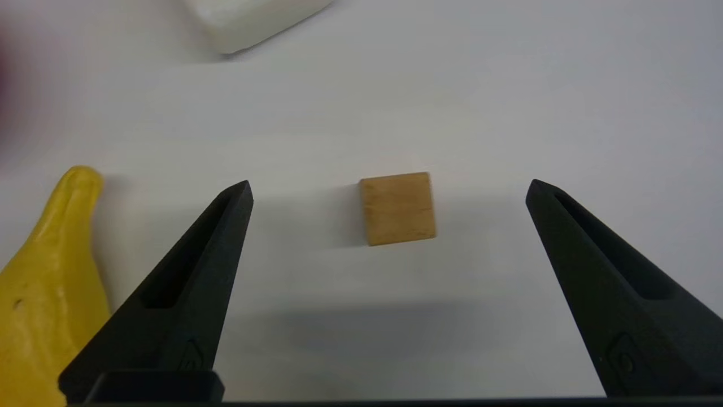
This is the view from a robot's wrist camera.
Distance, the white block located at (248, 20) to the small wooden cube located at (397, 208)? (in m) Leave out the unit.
0.104
